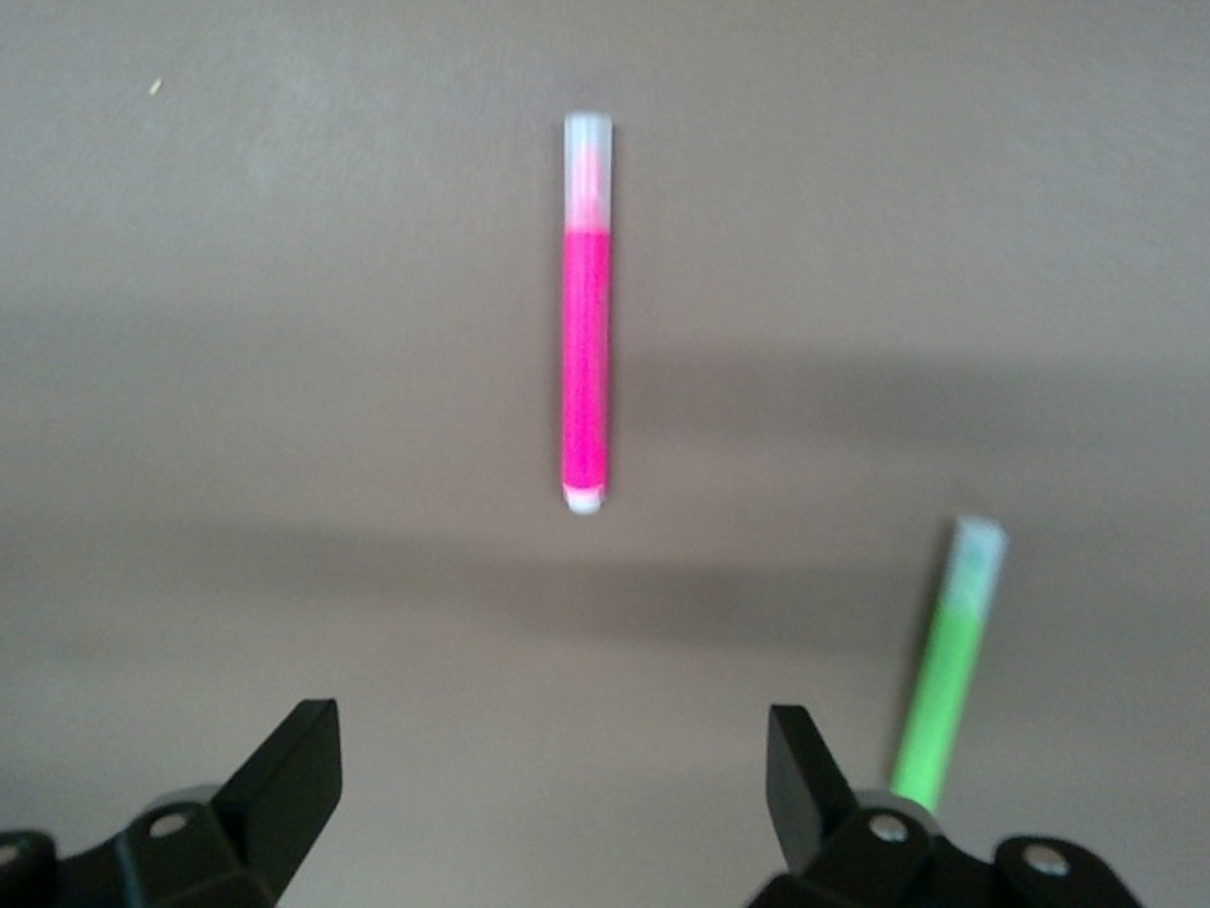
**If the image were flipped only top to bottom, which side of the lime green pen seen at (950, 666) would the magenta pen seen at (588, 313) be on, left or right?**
Left.

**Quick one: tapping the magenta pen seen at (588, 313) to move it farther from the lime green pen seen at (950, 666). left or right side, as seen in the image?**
Right.

